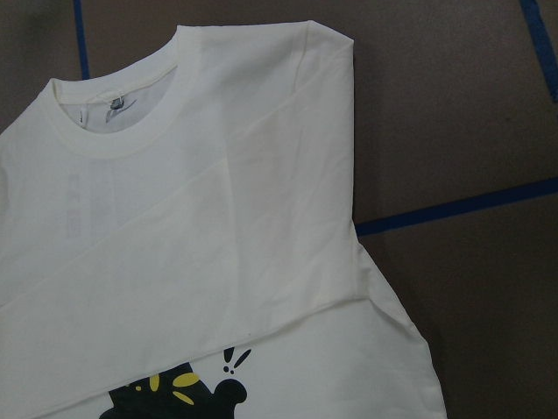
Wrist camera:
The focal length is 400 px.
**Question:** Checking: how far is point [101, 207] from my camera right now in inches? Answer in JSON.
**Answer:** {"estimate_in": 16.0}

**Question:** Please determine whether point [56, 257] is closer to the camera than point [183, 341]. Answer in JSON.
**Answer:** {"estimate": false}

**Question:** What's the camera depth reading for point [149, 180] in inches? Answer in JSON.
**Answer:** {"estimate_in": 15.3}

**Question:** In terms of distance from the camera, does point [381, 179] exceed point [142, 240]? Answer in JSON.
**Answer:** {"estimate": false}

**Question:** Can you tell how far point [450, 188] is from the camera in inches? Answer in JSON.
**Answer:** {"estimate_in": 11.5}

